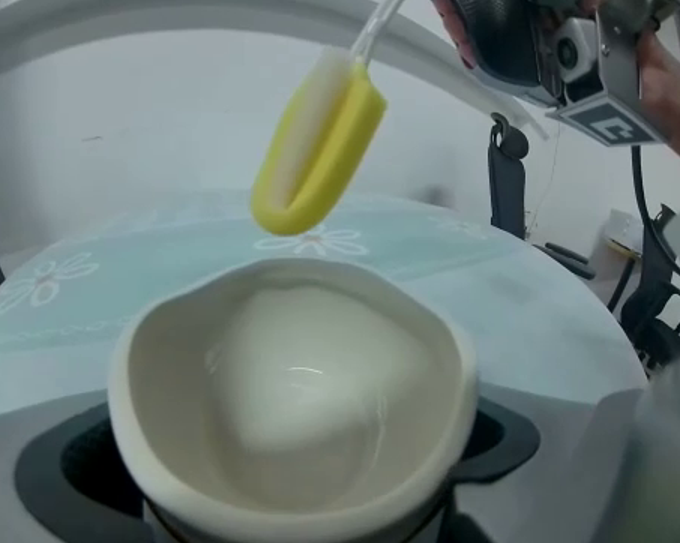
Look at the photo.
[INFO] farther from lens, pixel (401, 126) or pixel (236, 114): pixel (401, 126)
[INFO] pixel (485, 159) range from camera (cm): 158.0
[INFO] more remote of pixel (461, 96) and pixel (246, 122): pixel (461, 96)
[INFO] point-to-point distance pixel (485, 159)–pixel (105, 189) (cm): 229.8
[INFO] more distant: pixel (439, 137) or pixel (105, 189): pixel (439, 137)
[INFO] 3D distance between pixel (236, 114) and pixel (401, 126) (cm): 81.1
